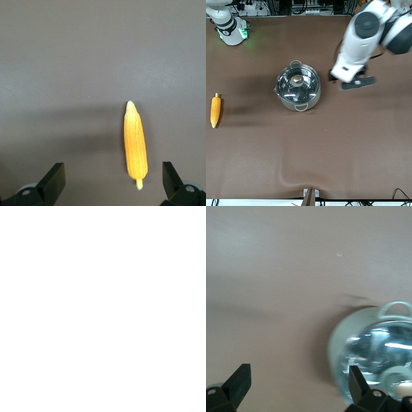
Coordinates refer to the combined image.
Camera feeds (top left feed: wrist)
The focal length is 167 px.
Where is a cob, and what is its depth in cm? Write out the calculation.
Position in the image: (134, 144)
Edges: (130, 100), (140, 189)
Size in pixels = √((140 − 130)² + (189 − 100)²) = 90 px
Physical size ≈ 21.2 cm
Depth = focal length × physical size / size in pixels = 167 × 21.2 / 90 = 39.3 cm
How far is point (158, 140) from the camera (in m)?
0.408
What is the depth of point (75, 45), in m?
0.392
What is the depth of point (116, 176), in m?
0.417
